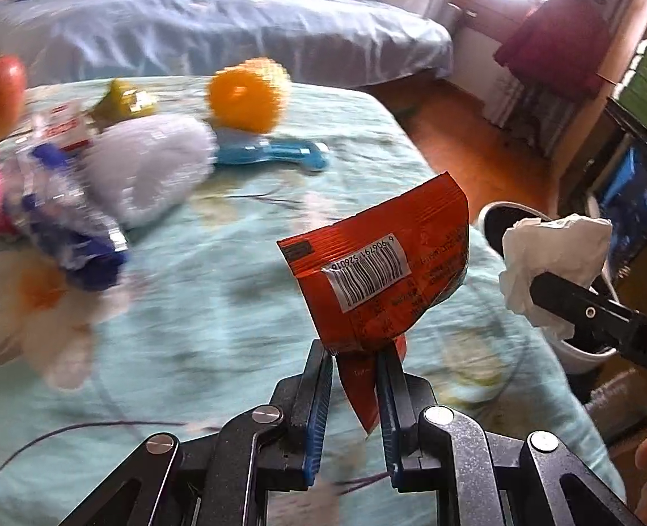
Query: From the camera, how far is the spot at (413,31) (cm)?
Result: 109.8 centimetres.
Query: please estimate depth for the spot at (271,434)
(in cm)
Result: 7.4 centimetres.
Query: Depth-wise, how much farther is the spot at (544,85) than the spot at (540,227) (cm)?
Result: 146.2 centimetres.
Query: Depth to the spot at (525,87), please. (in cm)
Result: 179.3 centimetres.
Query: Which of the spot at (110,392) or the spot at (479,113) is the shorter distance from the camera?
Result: The spot at (110,392).
